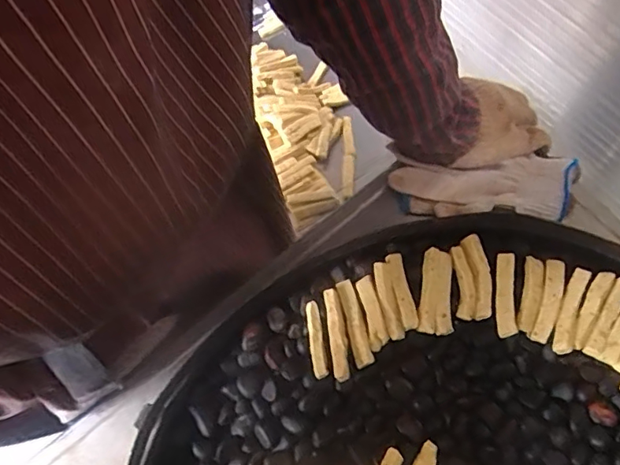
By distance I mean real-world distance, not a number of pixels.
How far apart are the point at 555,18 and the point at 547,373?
575mm

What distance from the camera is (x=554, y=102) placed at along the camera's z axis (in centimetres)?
83.9

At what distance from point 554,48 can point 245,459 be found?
2.400 ft

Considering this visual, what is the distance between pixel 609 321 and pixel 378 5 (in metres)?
0.308

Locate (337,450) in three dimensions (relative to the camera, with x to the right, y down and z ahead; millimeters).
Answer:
(23, 181, 422)

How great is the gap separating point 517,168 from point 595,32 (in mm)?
346

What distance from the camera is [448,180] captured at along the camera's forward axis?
0.511m

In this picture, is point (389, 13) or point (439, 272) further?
point (439, 272)

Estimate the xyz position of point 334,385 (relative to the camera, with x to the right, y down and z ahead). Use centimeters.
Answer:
(2.2, 13.1, 44.1)

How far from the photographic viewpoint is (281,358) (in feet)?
1.497

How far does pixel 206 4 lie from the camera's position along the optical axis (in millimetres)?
295

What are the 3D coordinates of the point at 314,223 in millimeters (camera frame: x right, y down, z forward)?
(11, -12, 783)

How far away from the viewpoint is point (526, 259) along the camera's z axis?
42.9cm

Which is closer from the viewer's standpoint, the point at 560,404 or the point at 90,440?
the point at 560,404

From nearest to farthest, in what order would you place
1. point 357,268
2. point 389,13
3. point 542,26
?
point 389,13
point 357,268
point 542,26

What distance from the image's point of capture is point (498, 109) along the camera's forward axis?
19.81 inches

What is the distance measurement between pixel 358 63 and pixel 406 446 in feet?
1.017

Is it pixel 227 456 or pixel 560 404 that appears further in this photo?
pixel 227 456

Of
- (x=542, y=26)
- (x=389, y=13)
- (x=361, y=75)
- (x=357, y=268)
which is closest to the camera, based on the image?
(x=389, y=13)

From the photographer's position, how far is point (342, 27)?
39.2 centimetres

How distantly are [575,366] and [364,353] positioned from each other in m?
0.182

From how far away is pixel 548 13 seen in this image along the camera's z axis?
0.739m

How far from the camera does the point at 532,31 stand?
0.787 metres
